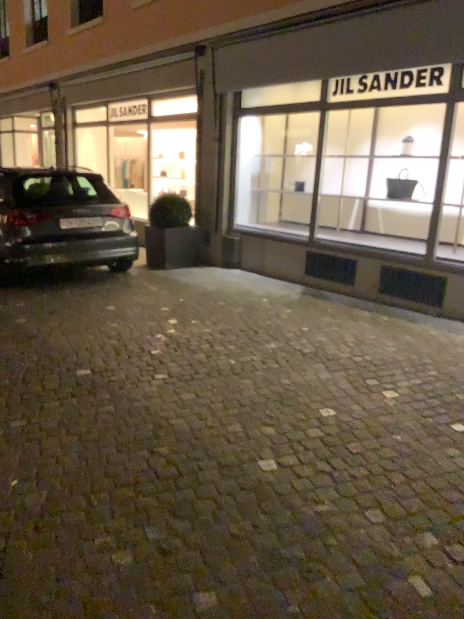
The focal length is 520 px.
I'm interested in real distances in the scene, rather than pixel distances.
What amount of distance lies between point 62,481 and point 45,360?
163cm

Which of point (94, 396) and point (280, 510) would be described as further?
point (94, 396)

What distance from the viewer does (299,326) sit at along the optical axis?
15.3 ft

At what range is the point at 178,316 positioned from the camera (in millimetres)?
4969

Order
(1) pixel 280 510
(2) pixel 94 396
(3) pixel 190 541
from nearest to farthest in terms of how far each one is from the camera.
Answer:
1. (3) pixel 190 541
2. (1) pixel 280 510
3. (2) pixel 94 396

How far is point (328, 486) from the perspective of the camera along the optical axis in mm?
2389

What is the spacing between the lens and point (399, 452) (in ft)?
8.80

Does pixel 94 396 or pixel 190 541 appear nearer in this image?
pixel 190 541

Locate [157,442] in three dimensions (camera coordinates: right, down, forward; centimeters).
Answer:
(-39, 74, 275)

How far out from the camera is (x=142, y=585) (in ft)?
5.94

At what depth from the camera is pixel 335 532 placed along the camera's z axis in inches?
82.1

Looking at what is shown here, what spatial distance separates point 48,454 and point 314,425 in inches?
56.4

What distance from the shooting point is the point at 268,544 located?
202 cm

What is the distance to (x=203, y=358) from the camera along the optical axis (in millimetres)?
3963

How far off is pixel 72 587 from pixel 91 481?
644 millimetres

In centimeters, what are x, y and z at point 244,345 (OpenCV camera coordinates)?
(11, 35, 422)

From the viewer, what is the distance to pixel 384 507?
2236 millimetres

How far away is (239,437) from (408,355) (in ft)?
6.01

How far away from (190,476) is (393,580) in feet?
3.28

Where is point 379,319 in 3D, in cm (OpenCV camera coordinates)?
(140, 16, 491)

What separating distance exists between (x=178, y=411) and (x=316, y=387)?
954 mm

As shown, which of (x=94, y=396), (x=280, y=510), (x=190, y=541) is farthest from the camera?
(x=94, y=396)
